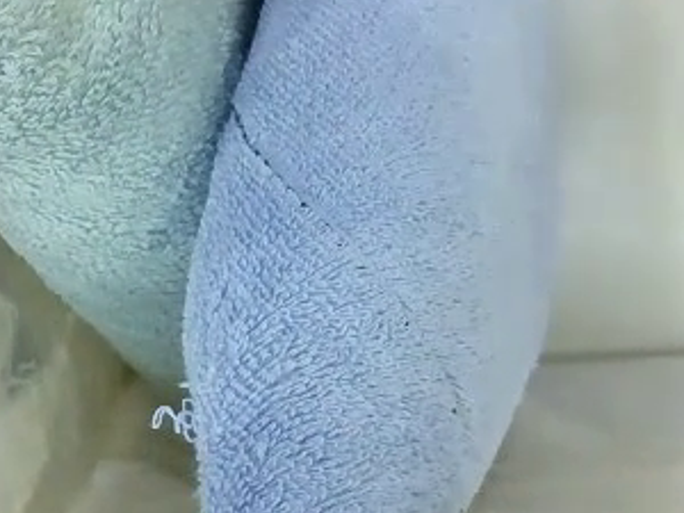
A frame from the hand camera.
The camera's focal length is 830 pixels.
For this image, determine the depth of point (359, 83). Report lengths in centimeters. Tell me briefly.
The distance between the lens and point (359, 83) is 14.2cm.
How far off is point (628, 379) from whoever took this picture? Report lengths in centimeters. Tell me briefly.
The distance between the lens and point (628, 379) is 26.9cm.
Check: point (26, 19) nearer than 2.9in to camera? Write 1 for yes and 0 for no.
0
